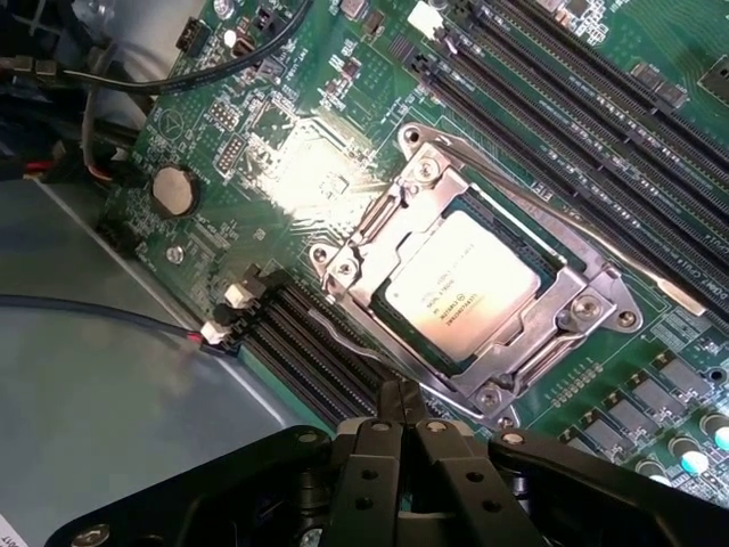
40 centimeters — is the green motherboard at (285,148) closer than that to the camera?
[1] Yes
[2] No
1
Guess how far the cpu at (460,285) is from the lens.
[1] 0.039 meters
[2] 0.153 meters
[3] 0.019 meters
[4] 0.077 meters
2
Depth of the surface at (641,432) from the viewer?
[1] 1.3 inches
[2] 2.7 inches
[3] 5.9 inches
3
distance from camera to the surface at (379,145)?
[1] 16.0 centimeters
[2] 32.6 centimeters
1
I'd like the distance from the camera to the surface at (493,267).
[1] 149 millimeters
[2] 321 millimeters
1
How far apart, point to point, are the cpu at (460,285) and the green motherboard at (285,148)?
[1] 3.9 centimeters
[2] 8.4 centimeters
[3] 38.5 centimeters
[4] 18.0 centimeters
2
